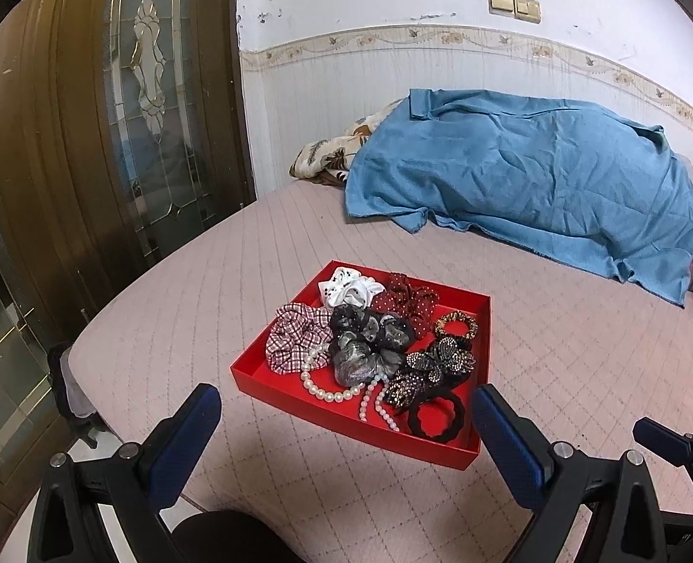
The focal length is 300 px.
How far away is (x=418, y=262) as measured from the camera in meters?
0.510

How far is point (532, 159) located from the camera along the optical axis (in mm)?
533

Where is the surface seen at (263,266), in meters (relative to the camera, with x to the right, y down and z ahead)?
(-0.148, -0.028, 0.511)

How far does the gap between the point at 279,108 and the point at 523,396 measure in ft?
4.172

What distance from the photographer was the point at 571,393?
25.9 centimetres

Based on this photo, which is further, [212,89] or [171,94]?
[212,89]

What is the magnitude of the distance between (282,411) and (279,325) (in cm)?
9.3

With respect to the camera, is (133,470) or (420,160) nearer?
(133,470)

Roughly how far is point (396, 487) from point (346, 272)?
0.282 metres

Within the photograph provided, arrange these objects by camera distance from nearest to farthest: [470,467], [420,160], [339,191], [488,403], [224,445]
[488,403], [470,467], [224,445], [420,160], [339,191]

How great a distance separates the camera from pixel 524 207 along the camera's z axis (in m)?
0.560

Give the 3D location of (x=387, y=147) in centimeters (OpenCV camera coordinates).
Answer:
(10.9, -36.0, 72.6)

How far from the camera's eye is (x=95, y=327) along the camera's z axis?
391 mm

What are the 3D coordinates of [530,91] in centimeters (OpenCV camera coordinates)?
(57.5, -61.6, 65.6)

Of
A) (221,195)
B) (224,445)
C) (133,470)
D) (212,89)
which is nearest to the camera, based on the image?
(133,470)

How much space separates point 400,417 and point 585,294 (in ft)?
1.448

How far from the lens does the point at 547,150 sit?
20.46 inches

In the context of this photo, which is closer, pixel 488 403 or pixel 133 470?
pixel 133 470

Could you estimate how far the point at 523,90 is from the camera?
66.6 centimetres

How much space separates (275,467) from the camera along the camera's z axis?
21.7 cm

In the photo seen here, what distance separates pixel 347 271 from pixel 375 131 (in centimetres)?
56.5

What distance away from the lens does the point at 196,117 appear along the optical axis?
86.0cm

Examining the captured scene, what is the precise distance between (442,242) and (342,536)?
53.5 centimetres
